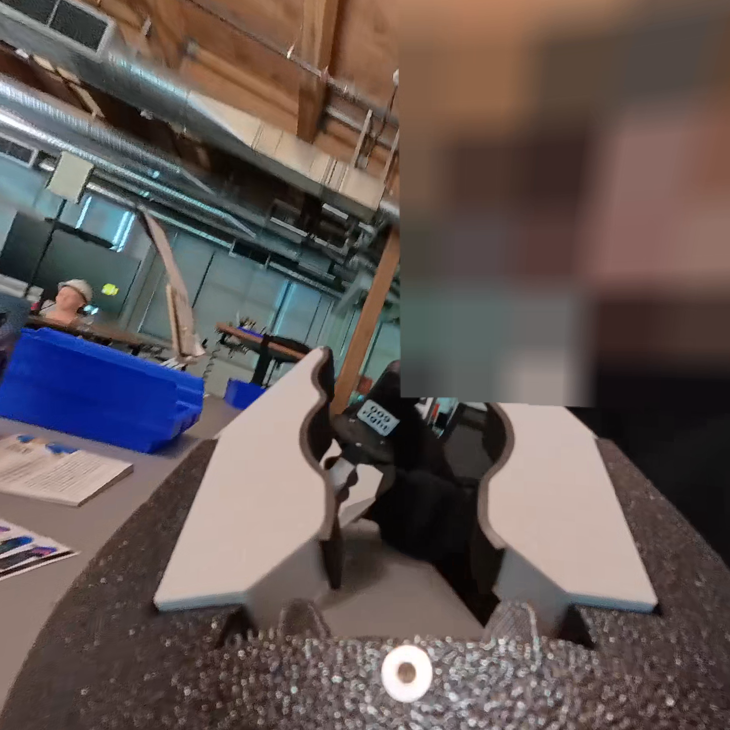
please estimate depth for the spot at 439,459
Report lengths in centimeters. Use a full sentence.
The depth at the spot at 439,459 is 50.8 cm.
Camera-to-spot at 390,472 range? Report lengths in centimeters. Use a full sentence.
From where the picture was taken, the spot at 390,472 is about 37.9 cm away.
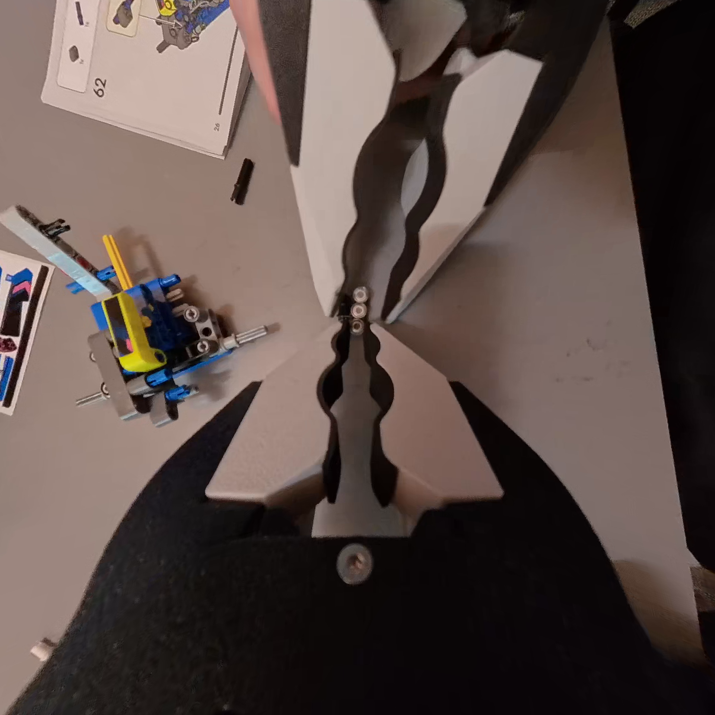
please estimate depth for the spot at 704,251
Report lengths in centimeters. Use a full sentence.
The depth at the spot at 704,251 is 14.4 cm.
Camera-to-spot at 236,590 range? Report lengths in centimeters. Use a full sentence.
From where the picture was taken, the spot at 236,590 is about 4.7 cm away.
